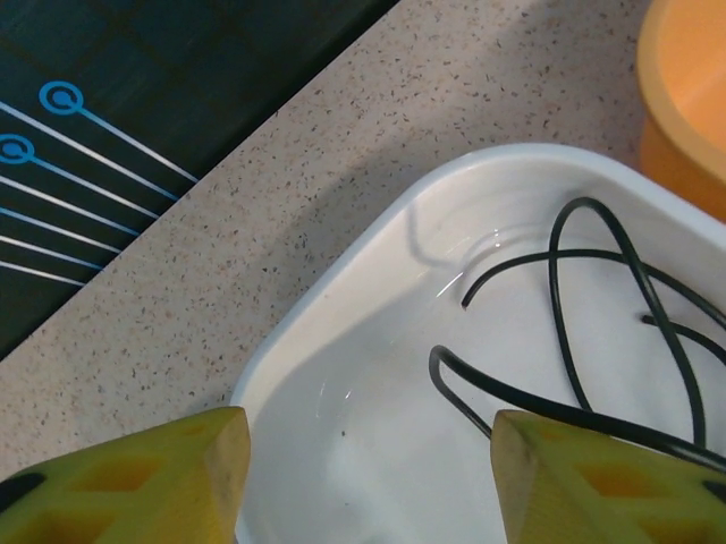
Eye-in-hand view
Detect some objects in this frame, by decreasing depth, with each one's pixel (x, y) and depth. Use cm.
white plastic tray: [353, 440]; 19.3 cm
black cable: [436, 376]; 18.6 cm
black cable: [698, 435]; 14.8 cm
black cable: [717, 350]; 14.7 cm
orange plastic container: [682, 47]; 14.0 cm

